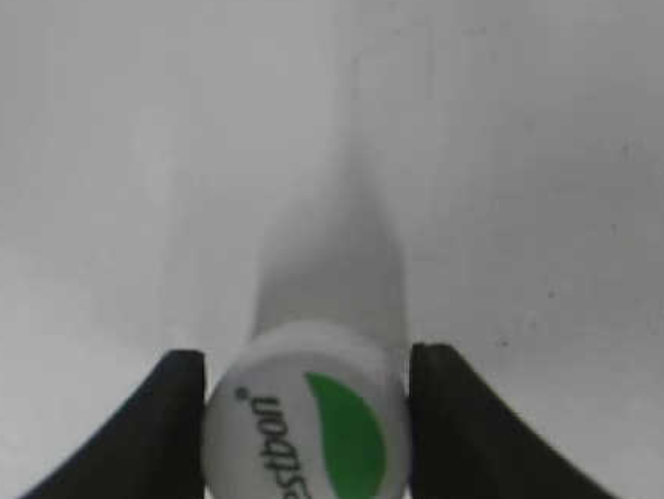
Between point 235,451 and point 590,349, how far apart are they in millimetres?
62

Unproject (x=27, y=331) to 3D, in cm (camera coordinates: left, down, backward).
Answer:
(5.5, 1.5, -13.7)

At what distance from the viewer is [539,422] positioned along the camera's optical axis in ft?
0.436

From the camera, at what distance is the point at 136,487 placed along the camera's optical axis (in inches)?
3.16

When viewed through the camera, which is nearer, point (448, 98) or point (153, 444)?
point (153, 444)

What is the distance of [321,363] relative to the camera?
107 mm

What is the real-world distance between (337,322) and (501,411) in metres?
0.042

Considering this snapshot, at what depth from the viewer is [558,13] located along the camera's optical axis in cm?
11.6

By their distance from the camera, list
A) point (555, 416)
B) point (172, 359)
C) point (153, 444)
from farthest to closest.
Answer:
point (555, 416) > point (172, 359) > point (153, 444)

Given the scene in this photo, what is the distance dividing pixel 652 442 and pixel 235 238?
0.079 m

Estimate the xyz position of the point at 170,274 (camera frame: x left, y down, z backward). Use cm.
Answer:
(2.8, 0.4, -13.2)

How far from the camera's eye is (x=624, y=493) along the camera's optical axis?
0.135 meters

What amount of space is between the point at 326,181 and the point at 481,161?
0.025m

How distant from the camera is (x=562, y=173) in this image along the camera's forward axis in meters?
0.122

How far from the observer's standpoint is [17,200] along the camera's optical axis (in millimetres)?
131

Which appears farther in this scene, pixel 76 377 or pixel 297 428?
pixel 76 377

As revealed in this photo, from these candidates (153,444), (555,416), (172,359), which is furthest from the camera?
(555,416)

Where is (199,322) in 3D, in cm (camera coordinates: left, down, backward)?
(2.3, 1.3, -13.3)

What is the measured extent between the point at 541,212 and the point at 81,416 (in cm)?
9.0

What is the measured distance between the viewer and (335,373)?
107 mm

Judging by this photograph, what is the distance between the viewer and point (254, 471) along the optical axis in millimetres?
108

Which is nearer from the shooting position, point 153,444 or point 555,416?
point 153,444

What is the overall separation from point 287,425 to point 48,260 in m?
0.056
